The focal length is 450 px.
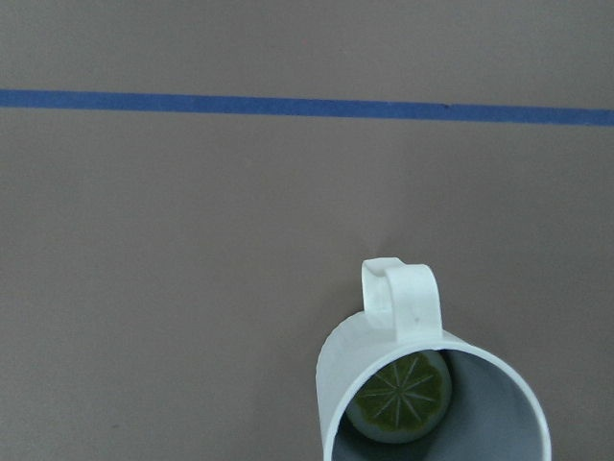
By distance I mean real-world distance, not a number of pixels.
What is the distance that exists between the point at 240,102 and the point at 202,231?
76 mm

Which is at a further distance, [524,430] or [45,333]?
[45,333]

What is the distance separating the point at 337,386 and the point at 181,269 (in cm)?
11.9

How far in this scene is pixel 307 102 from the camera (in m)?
0.255

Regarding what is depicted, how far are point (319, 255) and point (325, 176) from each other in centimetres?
4.6

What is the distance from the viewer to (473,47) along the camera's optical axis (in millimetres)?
258

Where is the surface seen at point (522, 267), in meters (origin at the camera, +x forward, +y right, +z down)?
(0.259, 0.125, 0.020)

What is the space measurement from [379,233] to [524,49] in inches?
5.40

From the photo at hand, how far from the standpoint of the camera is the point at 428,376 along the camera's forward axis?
237 mm

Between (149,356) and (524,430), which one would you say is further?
(149,356)

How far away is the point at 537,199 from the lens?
25.9 cm

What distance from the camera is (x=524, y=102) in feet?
0.851

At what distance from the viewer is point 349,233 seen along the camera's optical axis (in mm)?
255

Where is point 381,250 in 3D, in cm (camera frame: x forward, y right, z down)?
(25.6, 4.2, 1.0)

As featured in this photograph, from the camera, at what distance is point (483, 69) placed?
25.8 centimetres

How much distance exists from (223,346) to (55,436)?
10.6cm

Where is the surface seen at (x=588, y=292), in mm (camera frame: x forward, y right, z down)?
(260, 164, 35)

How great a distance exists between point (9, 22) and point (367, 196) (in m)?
0.224

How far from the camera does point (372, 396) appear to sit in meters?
0.236

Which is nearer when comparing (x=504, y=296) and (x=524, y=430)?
(x=524, y=430)

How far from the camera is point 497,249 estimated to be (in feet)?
0.847
